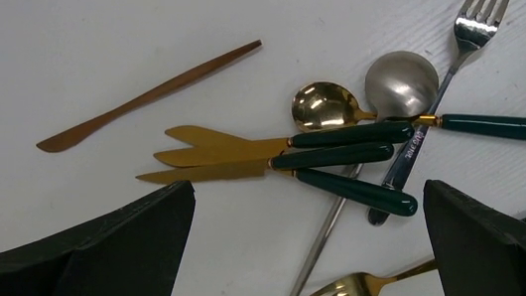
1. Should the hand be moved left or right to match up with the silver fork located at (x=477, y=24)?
right
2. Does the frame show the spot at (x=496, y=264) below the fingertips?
yes
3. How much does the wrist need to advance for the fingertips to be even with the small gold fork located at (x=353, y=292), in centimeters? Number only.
0.7
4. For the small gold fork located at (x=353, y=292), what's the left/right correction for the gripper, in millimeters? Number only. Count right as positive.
29
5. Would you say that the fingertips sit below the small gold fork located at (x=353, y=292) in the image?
no
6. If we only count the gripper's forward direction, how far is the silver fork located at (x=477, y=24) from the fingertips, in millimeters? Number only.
136
